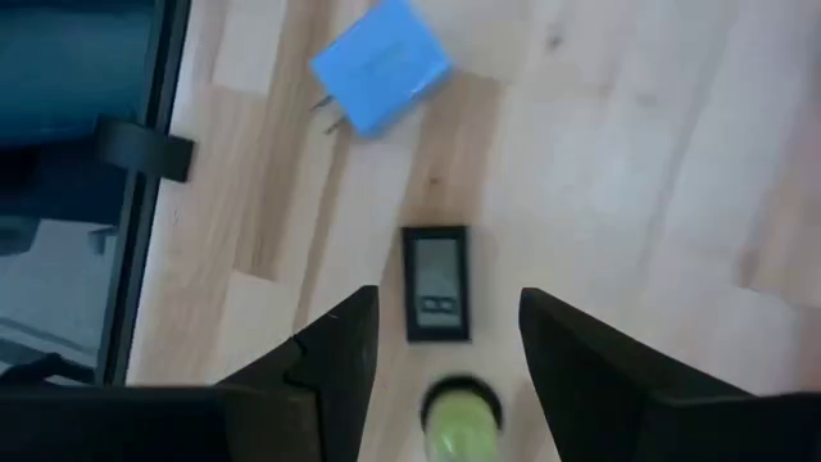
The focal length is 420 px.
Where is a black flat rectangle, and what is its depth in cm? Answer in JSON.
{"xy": [436, 285], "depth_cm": 21.6}
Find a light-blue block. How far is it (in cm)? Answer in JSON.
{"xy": [380, 64], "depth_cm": 19.2}
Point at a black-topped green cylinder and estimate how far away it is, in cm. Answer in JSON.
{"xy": [459, 417], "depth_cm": 20.9}
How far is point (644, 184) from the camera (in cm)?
21.0
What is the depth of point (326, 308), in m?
0.236
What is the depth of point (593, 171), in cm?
21.2
